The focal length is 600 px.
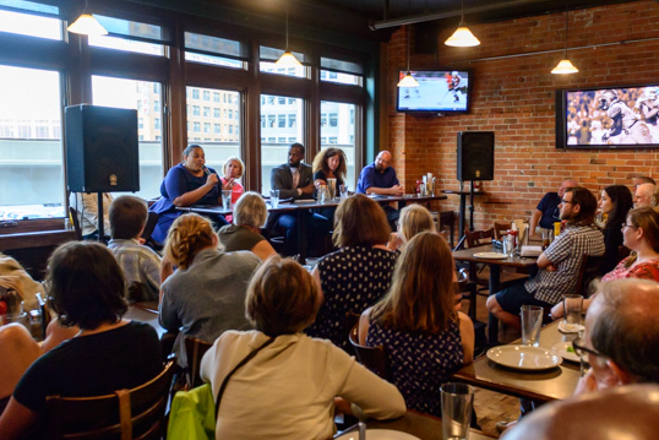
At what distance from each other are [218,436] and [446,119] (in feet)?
24.1

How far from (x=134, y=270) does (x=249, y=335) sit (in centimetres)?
170

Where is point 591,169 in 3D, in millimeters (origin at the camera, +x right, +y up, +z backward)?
(3212, 618, -7101)

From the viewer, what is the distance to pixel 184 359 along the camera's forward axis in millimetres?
2447

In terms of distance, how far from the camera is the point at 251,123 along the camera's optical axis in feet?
24.2

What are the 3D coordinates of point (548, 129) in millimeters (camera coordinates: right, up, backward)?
(2808, 1165, -7469)

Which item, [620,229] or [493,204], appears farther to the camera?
[493,204]

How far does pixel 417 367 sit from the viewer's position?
2.11 m

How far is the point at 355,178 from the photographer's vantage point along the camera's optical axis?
8770 millimetres

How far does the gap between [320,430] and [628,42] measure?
6.78 m

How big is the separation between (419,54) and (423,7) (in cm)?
87

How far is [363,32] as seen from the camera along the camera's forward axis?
8138mm

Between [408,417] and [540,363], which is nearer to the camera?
[408,417]

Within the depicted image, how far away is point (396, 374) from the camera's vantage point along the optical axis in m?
2.14

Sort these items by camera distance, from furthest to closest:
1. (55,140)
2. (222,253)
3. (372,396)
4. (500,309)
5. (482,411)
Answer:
(55,140) > (500,309) > (482,411) > (222,253) > (372,396)

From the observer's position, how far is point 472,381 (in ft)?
6.51

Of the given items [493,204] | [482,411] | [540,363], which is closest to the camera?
[540,363]

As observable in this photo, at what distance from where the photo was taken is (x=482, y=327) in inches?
147

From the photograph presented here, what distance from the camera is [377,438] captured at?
1.49 metres

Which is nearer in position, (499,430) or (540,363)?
(540,363)

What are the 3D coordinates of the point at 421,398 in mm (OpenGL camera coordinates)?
(335, -646, -2125)

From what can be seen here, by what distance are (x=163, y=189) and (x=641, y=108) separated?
5.34m

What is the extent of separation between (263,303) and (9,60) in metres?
4.88
